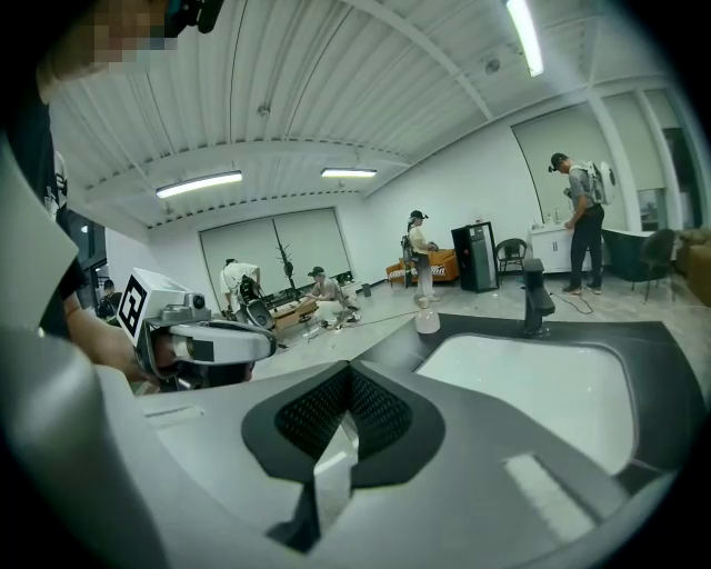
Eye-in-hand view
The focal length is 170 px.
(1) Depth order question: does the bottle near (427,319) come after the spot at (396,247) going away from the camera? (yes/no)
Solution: no
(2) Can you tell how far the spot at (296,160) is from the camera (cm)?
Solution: approx. 240.1 cm
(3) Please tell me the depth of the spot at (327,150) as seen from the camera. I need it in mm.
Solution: approx. 2173 mm
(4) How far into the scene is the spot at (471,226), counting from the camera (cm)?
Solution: approx. 213.1 cm
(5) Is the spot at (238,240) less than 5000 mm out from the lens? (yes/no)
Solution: yes
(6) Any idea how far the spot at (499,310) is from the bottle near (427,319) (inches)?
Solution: approx. 74.5 in
